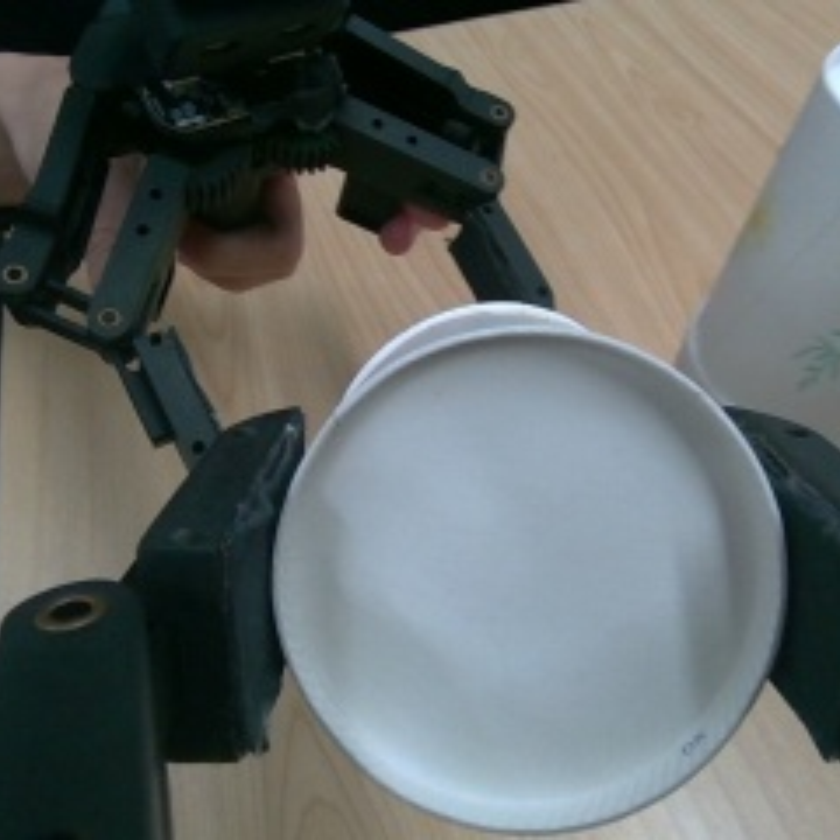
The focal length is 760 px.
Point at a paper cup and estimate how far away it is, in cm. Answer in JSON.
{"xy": [530, 544], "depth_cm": 8.2}
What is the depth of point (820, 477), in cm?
8.2
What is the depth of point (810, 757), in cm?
24.0
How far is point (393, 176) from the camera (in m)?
0.213
